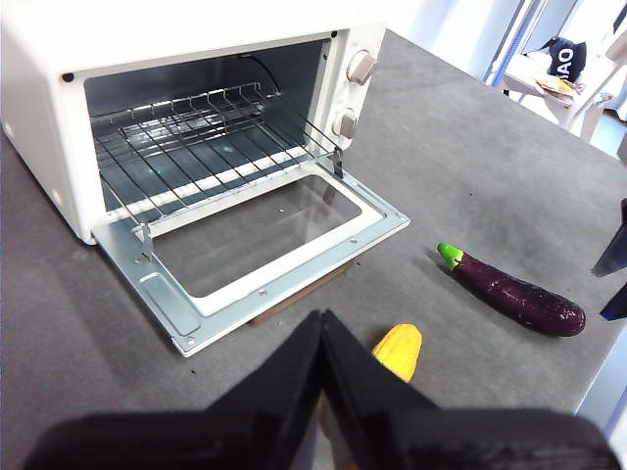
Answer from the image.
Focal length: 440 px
<question>Can you tell how far the dark grey worktop at (470,147) is from the camera?</question>
<answer>75.0 cm</answer>
<question>Can you tell how far the dropped door at (265,245) is from the camera?</question>
<answer>50.2 cm</answer>
<question>Can you tell how far the spot at (279,443) is from the camera?</question>
<answer>7.2 cm</answer>
<question>Can you tell how far the spot at (438,275) is from the camera?</question>
<answer>52.4 cm</answer>
<question>Can you tell how far the spot at (367,260) is from the camera?</question>
<answer>51.8 cm</answer>
<question>Can you tell how far the spot at (28,388) is from the camera?</question>
<answer>34.7 cm</answer>
